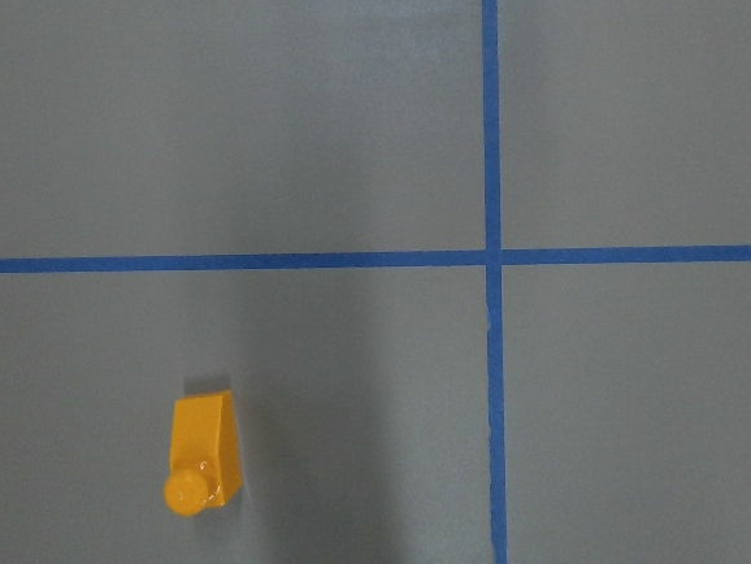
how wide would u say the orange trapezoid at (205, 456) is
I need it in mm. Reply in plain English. Width-wise, the orange trapezoid at (205, 456) comes in at 43 mm.
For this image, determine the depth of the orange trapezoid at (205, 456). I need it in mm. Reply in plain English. The camera sees the orange trapezoid at (205, 456) at a depth of 360 mm.
